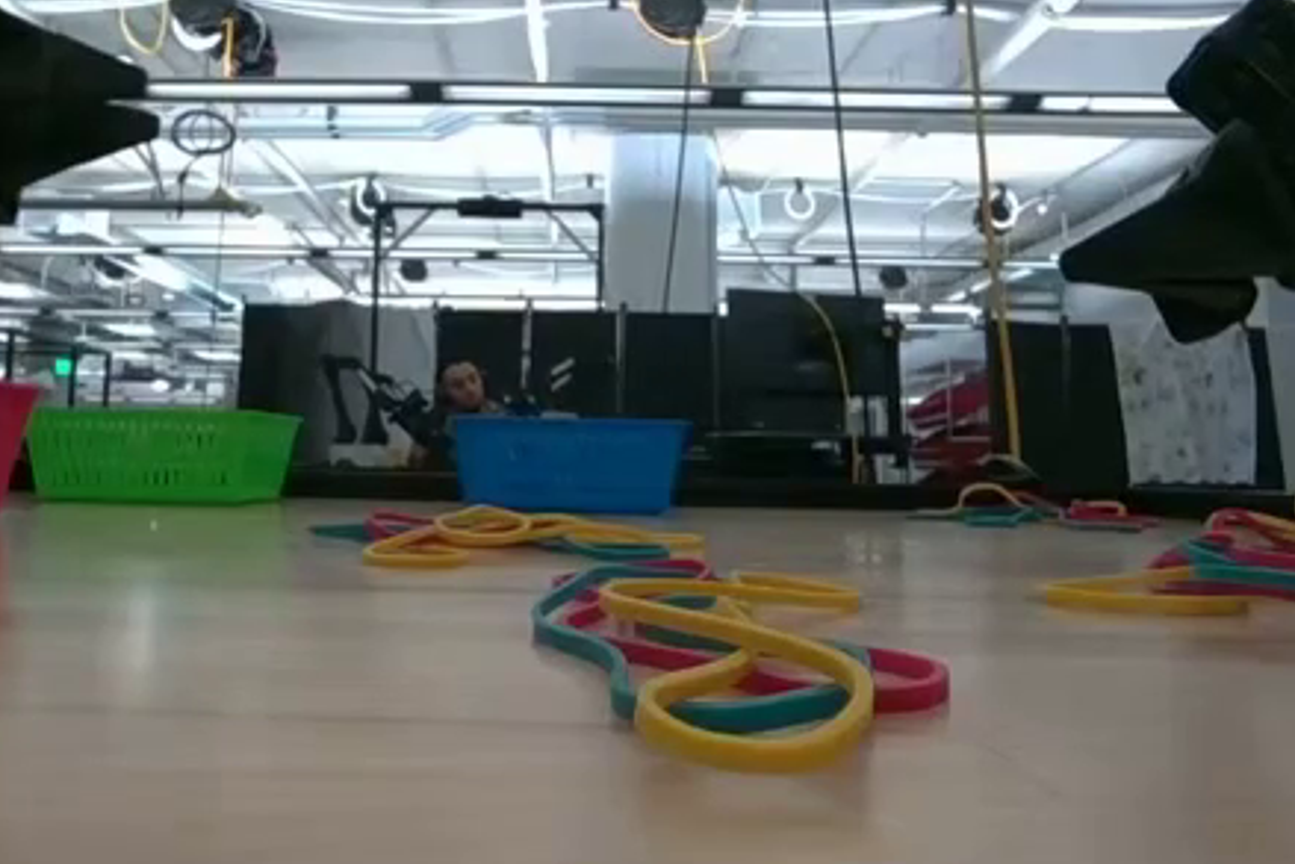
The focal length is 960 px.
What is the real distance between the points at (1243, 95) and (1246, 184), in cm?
5.8
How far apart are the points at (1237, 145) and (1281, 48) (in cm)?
5.0
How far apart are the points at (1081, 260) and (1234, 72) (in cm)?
10.4
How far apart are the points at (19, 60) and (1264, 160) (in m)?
0.48
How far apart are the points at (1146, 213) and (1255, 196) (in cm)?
3.6
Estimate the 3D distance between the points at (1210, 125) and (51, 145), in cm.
51.8
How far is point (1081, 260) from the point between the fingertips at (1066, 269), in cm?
0.7
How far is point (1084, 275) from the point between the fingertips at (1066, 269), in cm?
0.9
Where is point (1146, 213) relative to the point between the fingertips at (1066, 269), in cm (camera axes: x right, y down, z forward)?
2.5, -2.1, -1.3
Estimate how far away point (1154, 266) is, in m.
0.38
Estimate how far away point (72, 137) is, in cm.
43.6
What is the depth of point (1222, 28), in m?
0.39
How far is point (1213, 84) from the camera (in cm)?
41.3
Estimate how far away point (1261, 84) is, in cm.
39.2
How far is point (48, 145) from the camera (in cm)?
43.4
